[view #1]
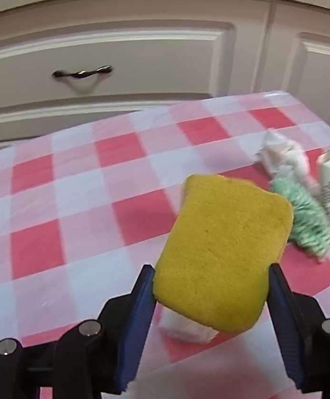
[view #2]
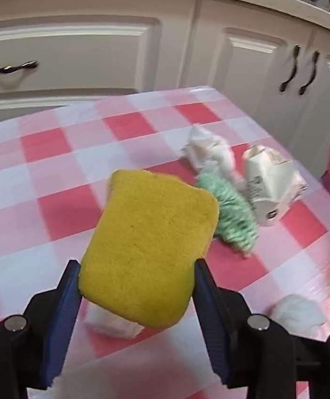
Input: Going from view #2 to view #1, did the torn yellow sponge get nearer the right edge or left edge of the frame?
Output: Right edge.
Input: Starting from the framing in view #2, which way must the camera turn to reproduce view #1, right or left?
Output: Left.
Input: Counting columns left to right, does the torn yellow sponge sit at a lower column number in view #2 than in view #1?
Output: Yes.
